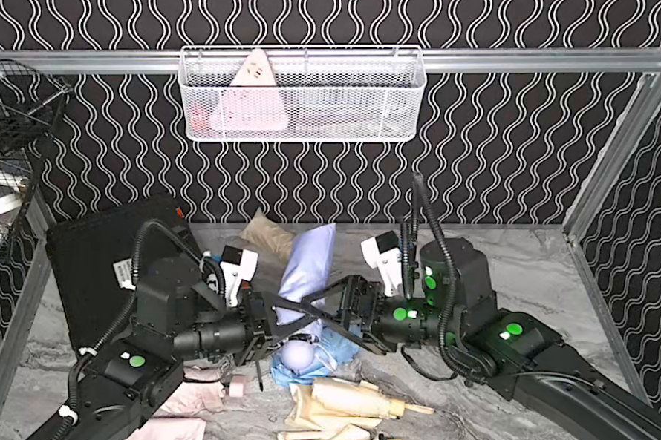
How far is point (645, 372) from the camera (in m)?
1.042
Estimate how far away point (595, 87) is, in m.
1.012
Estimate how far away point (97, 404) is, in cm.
52.8
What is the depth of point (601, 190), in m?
1.159
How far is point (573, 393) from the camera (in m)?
0.507
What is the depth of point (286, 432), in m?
0.917
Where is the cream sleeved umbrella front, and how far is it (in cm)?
(330, 403), 92.3 cm
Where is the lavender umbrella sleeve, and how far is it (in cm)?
(310, 260), 74.2 cm
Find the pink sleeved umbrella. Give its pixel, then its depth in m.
(189, 397), 0.927 m
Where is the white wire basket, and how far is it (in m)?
(356, 105), 0.970 m
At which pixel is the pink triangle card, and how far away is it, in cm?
(252, 102), 88.3 cm
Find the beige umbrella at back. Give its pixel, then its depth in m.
(263, 234), 1.161 m
